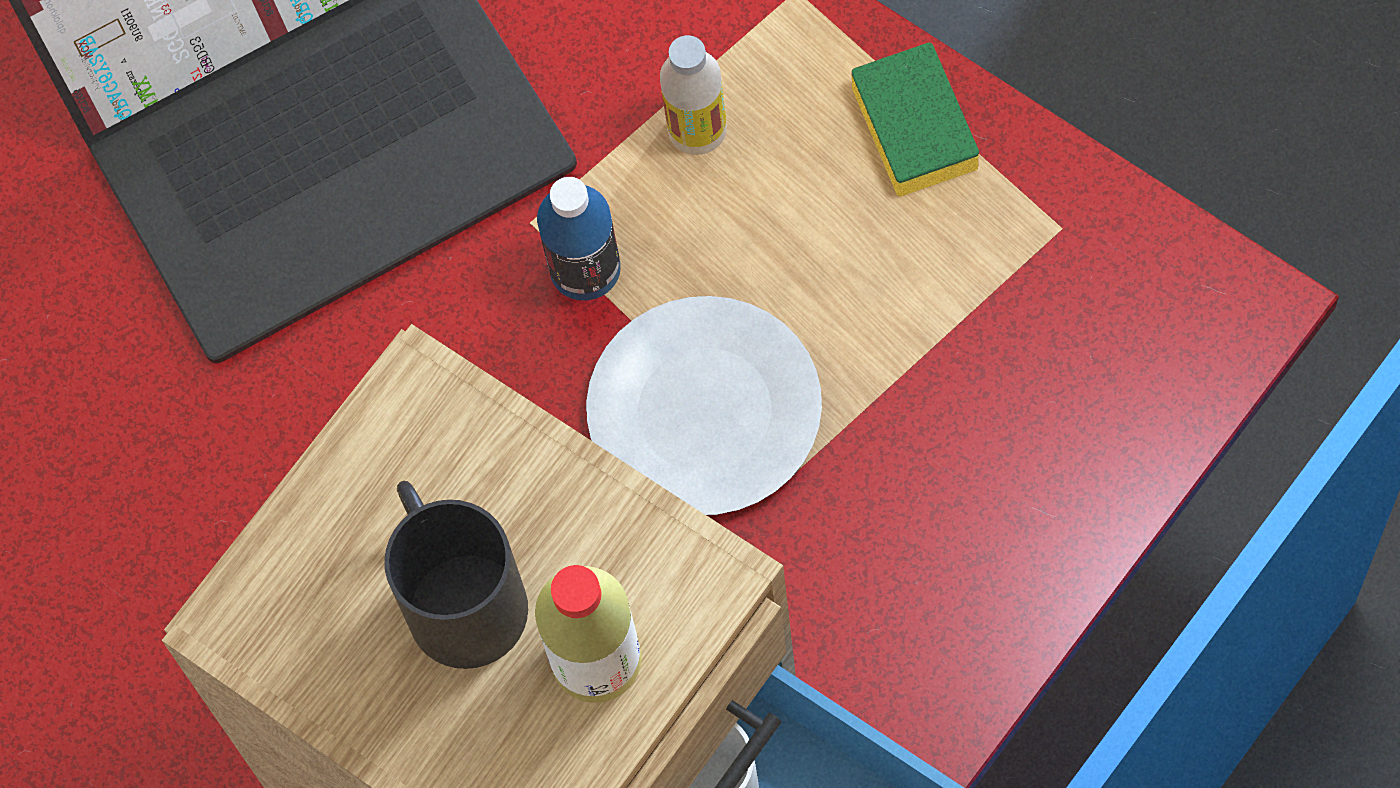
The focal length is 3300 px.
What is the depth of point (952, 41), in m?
3.574
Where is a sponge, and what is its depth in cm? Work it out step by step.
Position in the image: (915, 119)
Opposite edges: (888, 56), (941, 181)
Size in the image = sqrt((941 - 888)**2 + (181 - 56)**2) = 136 px
Real size ~ 11.9 cm
Depth = focal length * real size / size in the image = 3300 * 11.9 / 136 = 288.8 cm
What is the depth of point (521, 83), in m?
2.843
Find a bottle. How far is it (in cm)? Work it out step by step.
Position in the image: (578, 240)
Opposite edges: (543, 246), (613, 230)
Size in the image = sqrt((613 - 543)**2 + (246 - 230)**2) = 72 px
Real size ~ 5.9 cm
Depth = focal length * real size / size in the image = 3300 * 5.9 / 72 = 270.4 cm
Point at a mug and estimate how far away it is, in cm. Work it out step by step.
Position in the image: (455, 579)
Opposite edges: (392, 591), (511, 550)
Size in the image = sqrt((511 - 392)**2 + (591 - 550)**2) = 126 px
Real size ~ 8.2 cm
Depth = focal length * real size / size in the image = 3300 * 8.2 / 126 = 214.8 cm
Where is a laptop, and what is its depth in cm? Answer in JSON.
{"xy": [293, 140], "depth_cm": 283.5}
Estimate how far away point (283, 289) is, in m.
2.784
